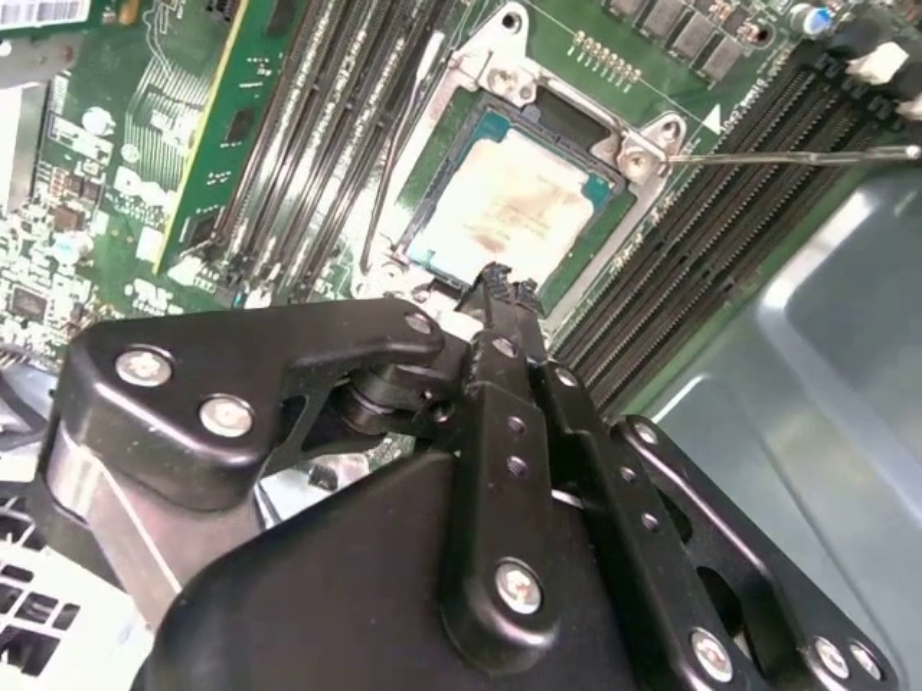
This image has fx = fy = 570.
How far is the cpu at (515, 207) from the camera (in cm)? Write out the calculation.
Actual size ~ 4.7 cm
Opposite edges: (469, 281), (550, 152)
Size in pixels = sqrt((550 - 469)**2 + (281 - 152)**2) = 152 px
Depth = focal length * actual size / size in pixels = 570 * 4.7 / 152 = 17.6 cm
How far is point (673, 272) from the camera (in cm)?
19.0
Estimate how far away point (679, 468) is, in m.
0.110
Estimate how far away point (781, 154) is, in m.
0.168
